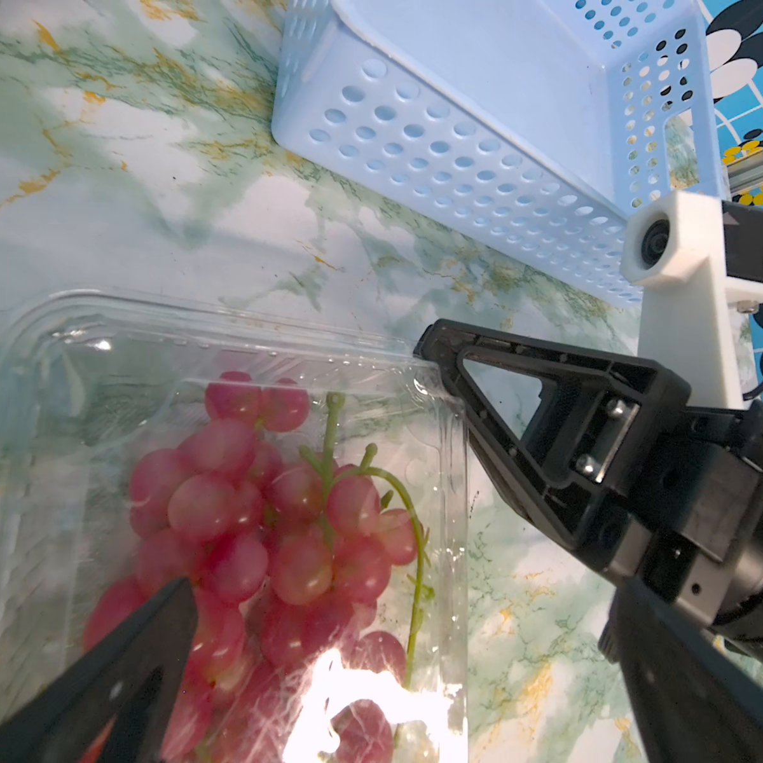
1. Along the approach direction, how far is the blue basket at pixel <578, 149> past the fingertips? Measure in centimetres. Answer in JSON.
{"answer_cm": 34.6}
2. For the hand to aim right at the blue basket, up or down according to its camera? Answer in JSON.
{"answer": "up"}
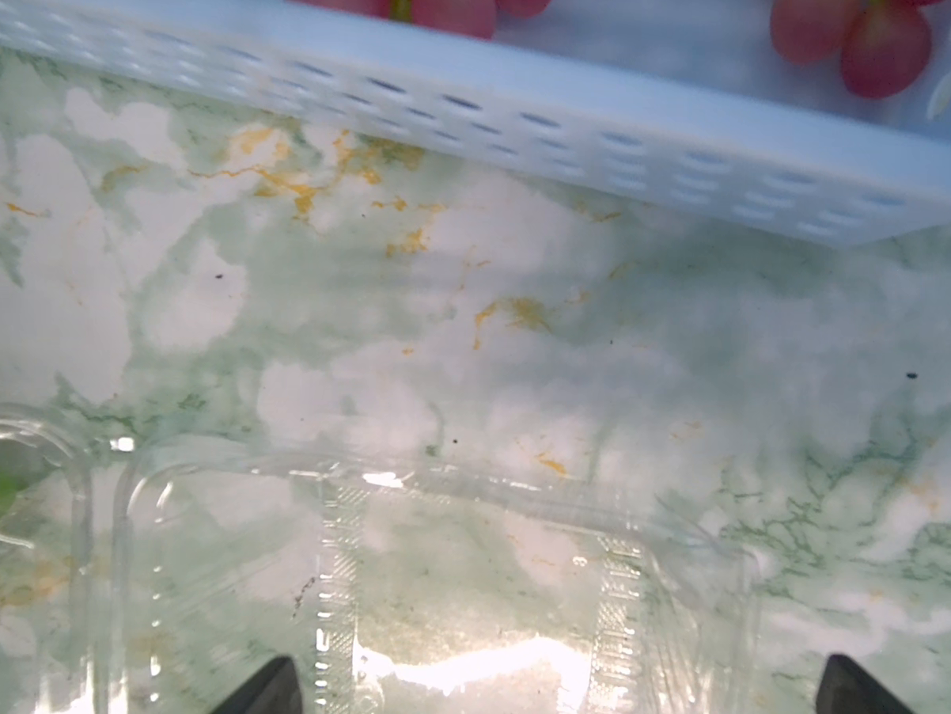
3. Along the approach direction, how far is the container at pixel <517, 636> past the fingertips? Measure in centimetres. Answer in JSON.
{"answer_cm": 4.9}
